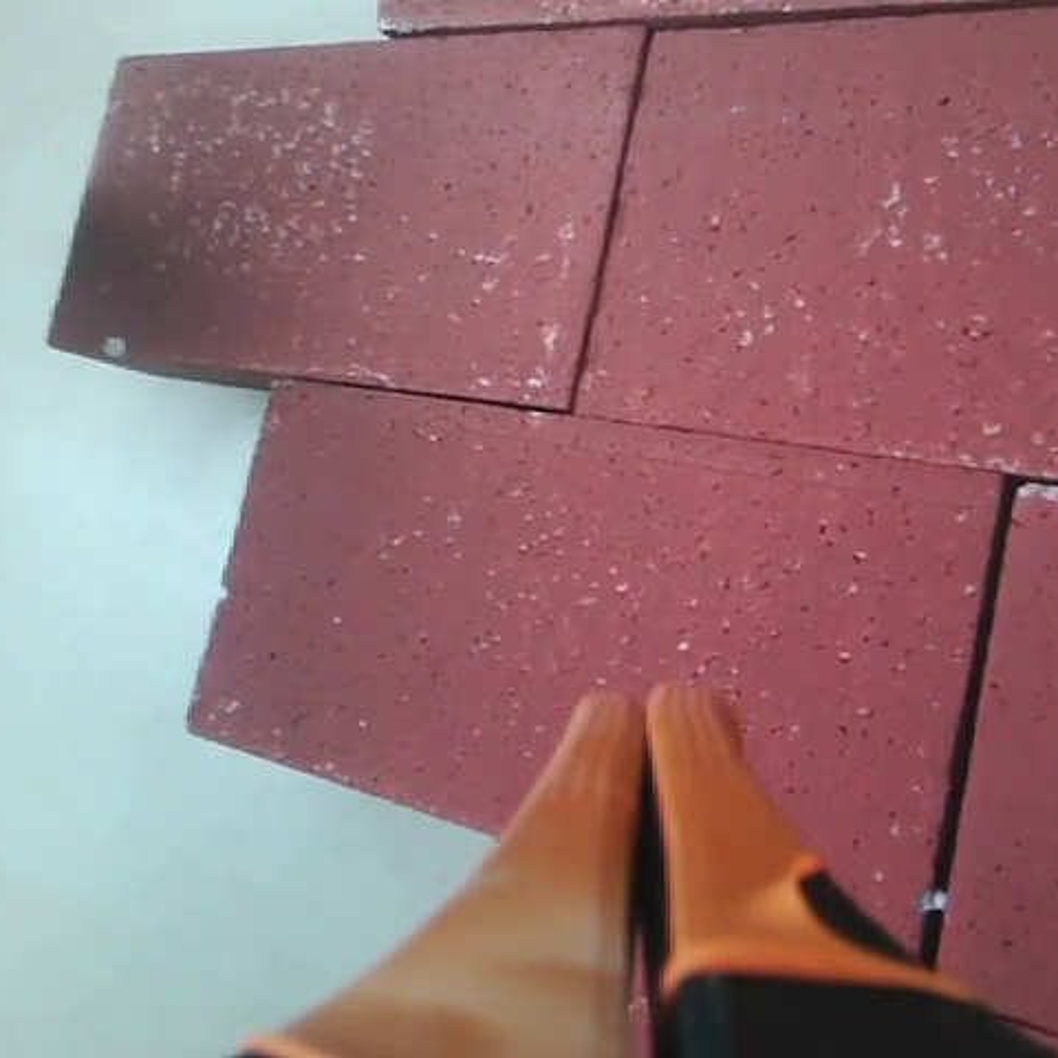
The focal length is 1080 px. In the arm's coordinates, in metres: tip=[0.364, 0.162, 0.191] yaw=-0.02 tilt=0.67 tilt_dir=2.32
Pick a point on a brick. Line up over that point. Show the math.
Brick: pixel (373, 214)
Going straight down, the gripper lands at: (961, 689)
Gap right in the image ≈ -0.193 m
Gap up in the image ≈ 0.146 m
Image right, in the arm's axes = (cos(yaw), sin(yaw)) = (cos(-0.02), sin(-0.02)) = (1.000, -0.020)
Image up, in the arm's axes = (-sin(yaw), cos(yaw)) = (0.020, 1.000)
Move = gap right × image right + gap up × image up = -0.193 × (1.000, -0.020) + 0.146 × (0.020, 1.000) = (-0.190, 0.150) m
New position = tip + move = (0.364, 0.162) + (-0.190, 0.150) = (0.174, 0.312) m
Distance to move = √((-0.190)² + 0.150²) = 0.242 m
Already lined up (within 0.02 m)? 0.242 ≥ 0.02, so no
